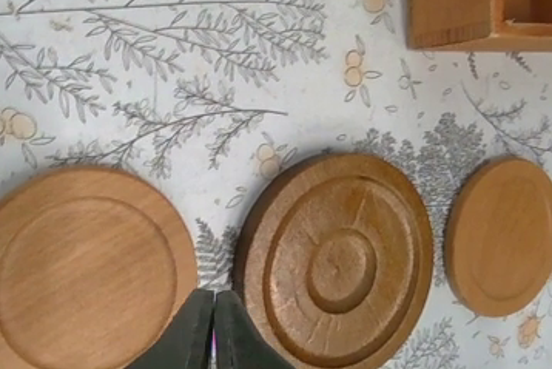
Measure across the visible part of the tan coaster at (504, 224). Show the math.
True span ~ 8.8 cm
Opposite edges: (503, 159), (503, 315)
Span in the image = 315 - 159 = 156 px
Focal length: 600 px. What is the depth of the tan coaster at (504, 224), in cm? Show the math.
Distance = focal length * true span / span in the image = 600 * 8.8 / 156 = 33.8 cm
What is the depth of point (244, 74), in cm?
25.1
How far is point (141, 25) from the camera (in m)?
0.23
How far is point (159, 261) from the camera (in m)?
0.24
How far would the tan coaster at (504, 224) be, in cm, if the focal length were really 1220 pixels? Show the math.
Distance = focal length * true span / span in the image = 1220 * 8.8 / 156 = 68.8 cm
